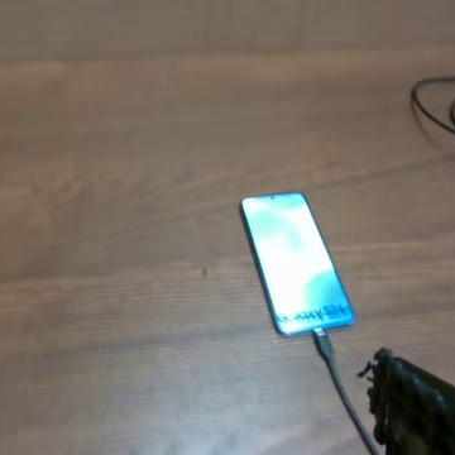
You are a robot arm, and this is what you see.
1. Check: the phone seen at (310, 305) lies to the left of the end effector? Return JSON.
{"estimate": false}
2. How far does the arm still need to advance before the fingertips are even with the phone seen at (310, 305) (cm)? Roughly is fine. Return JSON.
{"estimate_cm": 25}
